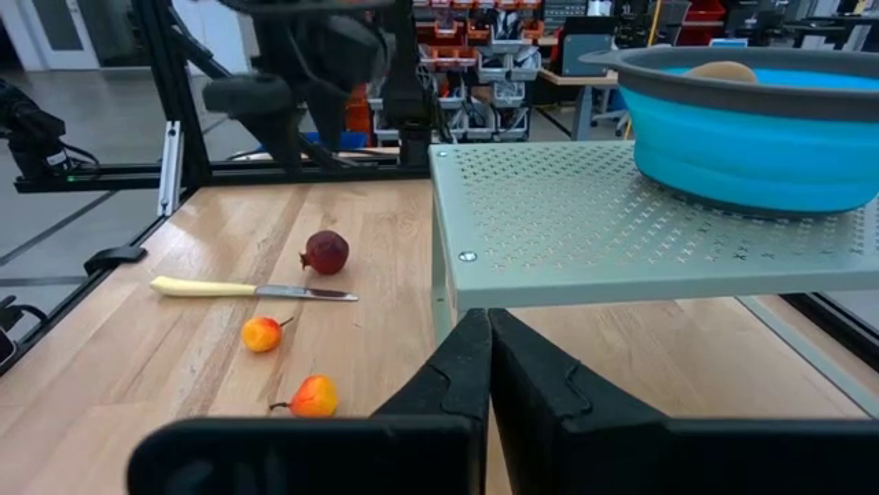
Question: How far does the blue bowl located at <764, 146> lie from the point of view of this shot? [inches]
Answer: about 9 in

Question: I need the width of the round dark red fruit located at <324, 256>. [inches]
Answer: about 2 in

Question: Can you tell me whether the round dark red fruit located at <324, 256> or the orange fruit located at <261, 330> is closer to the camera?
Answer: the orange fruit

